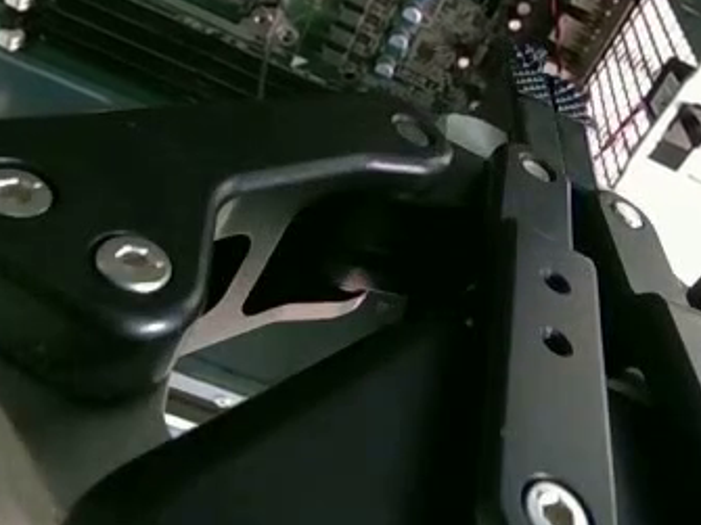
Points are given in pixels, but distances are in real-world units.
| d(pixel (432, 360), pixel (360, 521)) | 2.2 cm |
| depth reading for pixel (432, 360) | 8.4 cm |
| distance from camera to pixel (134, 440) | 7.3 cm |
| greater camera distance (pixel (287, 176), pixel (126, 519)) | pixel (287, 176) |
